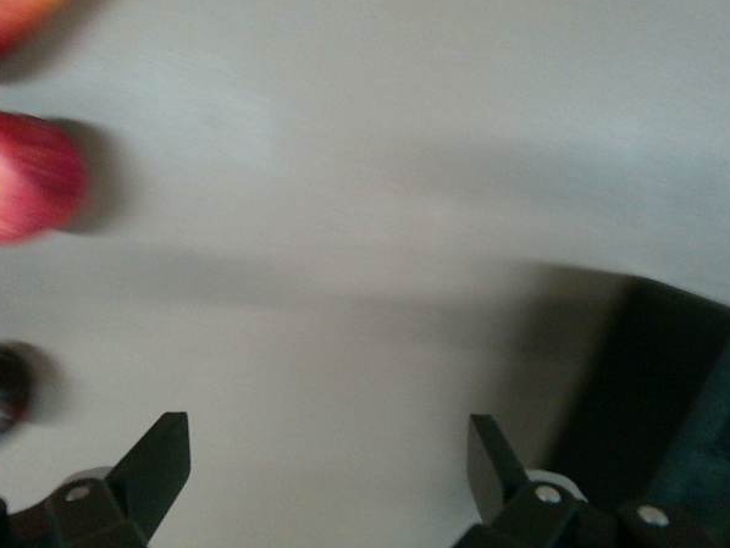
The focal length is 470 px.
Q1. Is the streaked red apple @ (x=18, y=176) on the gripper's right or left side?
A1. Left, that's it.

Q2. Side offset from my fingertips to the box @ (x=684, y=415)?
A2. Something like 0.160m right.

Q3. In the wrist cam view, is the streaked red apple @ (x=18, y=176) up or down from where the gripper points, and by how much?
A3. Offset is 0.097m up.

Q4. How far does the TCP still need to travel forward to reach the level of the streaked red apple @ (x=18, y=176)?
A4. Around 0.071m to go.

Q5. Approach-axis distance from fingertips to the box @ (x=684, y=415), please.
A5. Looks like 0.051m.

